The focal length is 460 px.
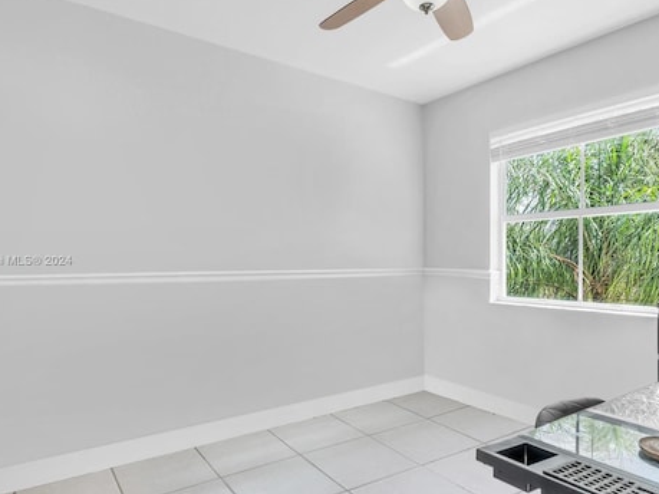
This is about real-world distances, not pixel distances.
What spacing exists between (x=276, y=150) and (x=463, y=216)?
164 centimetres

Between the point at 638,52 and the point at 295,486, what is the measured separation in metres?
3.20

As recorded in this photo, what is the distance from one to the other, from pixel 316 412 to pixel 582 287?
215cm

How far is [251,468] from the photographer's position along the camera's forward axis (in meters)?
2.66

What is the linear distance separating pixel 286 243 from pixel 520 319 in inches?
72.5

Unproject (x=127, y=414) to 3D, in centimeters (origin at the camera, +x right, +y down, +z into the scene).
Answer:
(-121, 100, 277)

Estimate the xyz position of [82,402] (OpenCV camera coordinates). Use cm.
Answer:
(-140, 89, 264)

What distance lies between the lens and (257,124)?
3.30 metres

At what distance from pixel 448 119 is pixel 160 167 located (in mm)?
2411

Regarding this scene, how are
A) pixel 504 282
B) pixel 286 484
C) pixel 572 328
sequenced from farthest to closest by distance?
pixel 504 282
pixel 572 328
pixel 286 484

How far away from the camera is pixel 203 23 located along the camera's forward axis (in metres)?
2.86

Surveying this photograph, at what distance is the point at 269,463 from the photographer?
2729 mm

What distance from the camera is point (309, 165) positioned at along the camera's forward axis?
3.54 meters

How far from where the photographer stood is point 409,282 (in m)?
4.11

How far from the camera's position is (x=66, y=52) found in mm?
2676

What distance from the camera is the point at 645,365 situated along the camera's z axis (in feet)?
8.58

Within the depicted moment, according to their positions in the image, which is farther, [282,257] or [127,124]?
[282,257]

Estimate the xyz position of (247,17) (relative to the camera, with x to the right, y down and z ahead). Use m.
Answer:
(-0.48, -1.35, 2.78)

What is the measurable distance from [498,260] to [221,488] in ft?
8.50

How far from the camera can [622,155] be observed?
296 cm

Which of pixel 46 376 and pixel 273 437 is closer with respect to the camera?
pixel 46 376

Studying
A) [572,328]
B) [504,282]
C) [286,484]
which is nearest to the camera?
[286,484]

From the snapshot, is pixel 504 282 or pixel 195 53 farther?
pixel 504 282
